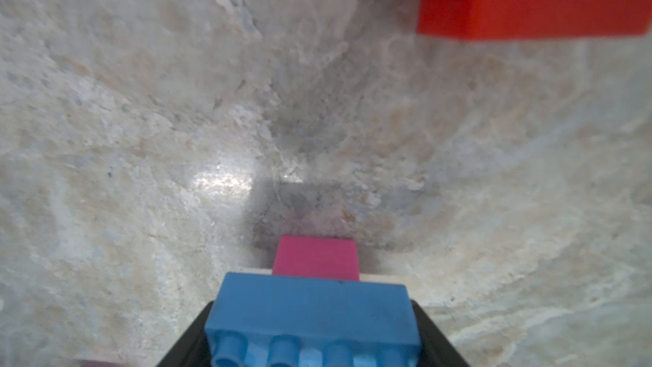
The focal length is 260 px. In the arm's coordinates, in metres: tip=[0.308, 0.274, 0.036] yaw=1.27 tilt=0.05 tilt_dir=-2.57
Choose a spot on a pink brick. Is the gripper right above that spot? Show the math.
Pink brick: pixel (316, 257)
Going straight down, the gripper lands at: (321, 264)
Gap right in the image: about -0.001 m
Gap up in the image: about 0.014 m
Image right, in the arm's axes = (cos(yaw), sin(yaw)) = (cos(1.27), sin(1.27)) = (0.296, 0.955)
Image up, in the arm's axes = (-sin(yaw), cos(yaw)) = (-0.955, 0.296)
Move = gap right * image right + gap up * image up = -0.001 * (0.296, 0.955) + 0.014 * (-0.955, 0.296) = (-0.014, 0.003) m
New position = tip + move = (0.308, 0.274) + (-0.014, 0.003) = (0.294, 0.277) m
Length of the move = sqrt((-0.014)^2 + 0.003^2) = 0.014 m
Lined up (within 0.02 m)? 0.014 < 0.02, so yes
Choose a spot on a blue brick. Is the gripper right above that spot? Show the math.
Blue brick: pixel (308, 299)
Going straight down, the gripper lands at: (321, 264)
Gap right in the image: about -0.002 m
Gap up in the image: about 0.020 m, ignoring height (the point only appears below the landing spot because of the viewpoint)
Image right, in the arm's axes = (cos(yaw), sin(yaw)) = (cos(1.27), sin(1.27)) = (0.296, 0.955)
Image up, in the arm's axes = (-sin(yaw), cos(yaw)) = (-0.955, 0.296)
Move = gap right * image right + gap up * image up = -0.002 * (0.296, 0.955) + 0.020 * (-0.955, 0.296) = (-0.020, 0.004) m
New position = tip + move = (0.308, 0.274) + (-0.020, 0.004) = (0.288, 0.278) m
Length of the move = sqrt((-0.020)^2 + 0.004^2) = 0.02040 m
Lined up (within 0.02 m)? 0.02040 >= 0.02, so no
